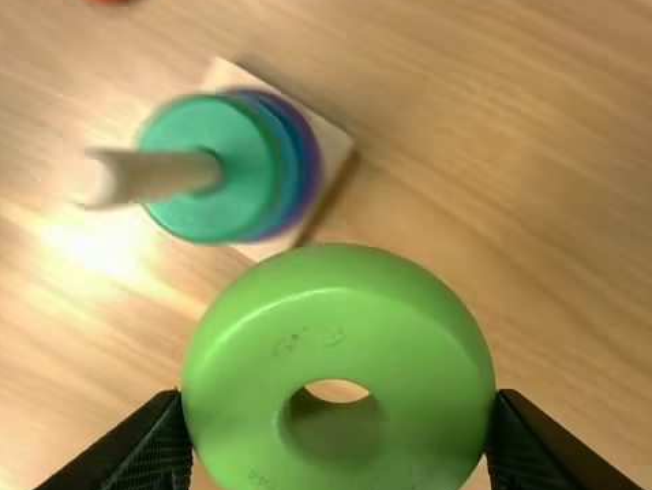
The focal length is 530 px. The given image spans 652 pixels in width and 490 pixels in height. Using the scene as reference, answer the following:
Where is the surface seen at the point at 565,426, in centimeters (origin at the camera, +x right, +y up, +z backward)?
(14.3, -10.9, -31.5)

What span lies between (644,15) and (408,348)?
0.937ft

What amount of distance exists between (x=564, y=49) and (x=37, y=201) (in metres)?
0.31

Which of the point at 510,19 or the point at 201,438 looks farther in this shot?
the point at 510,19

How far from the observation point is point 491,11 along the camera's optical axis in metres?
0.28

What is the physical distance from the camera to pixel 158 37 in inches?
11.46

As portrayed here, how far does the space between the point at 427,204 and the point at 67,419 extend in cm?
25.4

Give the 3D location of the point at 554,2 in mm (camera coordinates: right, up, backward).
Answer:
(123, 131, -277)

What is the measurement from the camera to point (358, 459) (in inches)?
3.72

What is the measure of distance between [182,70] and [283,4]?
67 mm

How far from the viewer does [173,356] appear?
32.0cm

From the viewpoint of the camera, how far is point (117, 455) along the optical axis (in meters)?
0.07

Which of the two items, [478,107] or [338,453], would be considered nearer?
[338,453]

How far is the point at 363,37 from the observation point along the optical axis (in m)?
0.28

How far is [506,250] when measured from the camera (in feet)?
0.98

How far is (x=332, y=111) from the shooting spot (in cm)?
29.3

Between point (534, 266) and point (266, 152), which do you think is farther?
point (534, 266)
